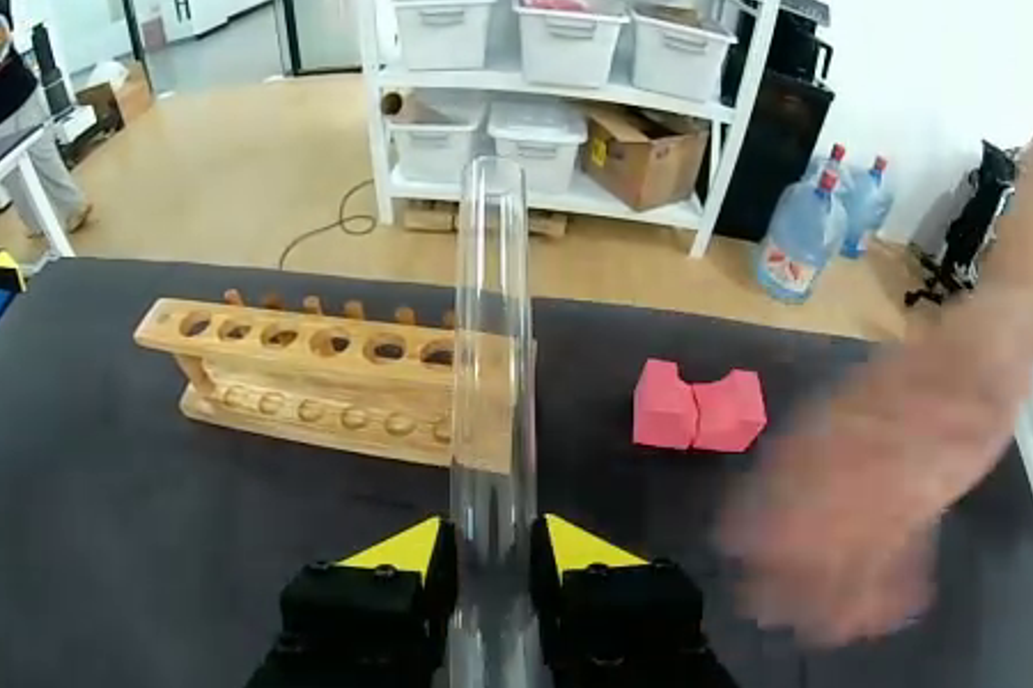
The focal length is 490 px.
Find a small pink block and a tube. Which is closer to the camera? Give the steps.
Small pink block: at (662, 397), depth ~ 28.5 cm
Tube: at (494, 436), depth ~ 11.0 cm
Comparison: 11.0 < 28.5
Closer: tube
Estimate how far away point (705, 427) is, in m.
0.292
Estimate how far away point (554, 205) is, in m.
1.565
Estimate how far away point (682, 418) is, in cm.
28.2
